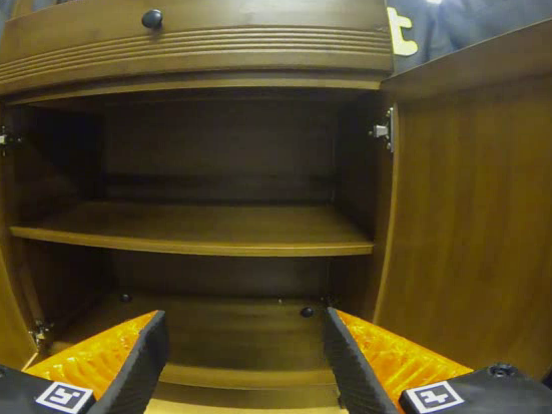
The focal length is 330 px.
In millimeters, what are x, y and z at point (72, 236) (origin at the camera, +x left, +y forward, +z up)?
(278, 378, -51)

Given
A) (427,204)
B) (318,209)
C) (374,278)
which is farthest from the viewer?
(318,209)

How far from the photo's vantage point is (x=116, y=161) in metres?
0.68

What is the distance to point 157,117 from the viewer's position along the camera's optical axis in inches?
25.83

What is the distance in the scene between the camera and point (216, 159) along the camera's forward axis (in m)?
0.68

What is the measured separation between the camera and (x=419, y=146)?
0.924ft

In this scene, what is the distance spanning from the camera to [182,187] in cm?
69.4

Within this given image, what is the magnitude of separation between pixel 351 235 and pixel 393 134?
0.582ft

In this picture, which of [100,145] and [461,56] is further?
[100,145]

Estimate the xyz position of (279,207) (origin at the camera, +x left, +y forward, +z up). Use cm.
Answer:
(-0.6, 62.3, 0.0)

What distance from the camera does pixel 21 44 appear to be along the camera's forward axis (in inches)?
11.42

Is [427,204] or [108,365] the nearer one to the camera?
[108,365]

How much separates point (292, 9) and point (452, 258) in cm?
33.2

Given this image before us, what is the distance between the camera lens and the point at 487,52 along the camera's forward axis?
0.521 feet

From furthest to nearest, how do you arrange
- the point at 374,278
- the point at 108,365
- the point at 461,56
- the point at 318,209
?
the point at 318,209 > the point at 374,278 > the point at 461,56 > the point at 108,365

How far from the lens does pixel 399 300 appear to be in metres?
0.33

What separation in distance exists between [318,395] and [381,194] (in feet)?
1.57

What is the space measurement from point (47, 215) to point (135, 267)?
341 millimetres

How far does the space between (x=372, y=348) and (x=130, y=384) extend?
90 mm

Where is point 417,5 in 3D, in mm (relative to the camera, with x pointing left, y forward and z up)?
(-616, 990, 918)

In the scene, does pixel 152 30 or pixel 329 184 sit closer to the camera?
pixel 152 30

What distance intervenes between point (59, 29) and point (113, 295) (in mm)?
699

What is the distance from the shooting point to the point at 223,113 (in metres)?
0.66
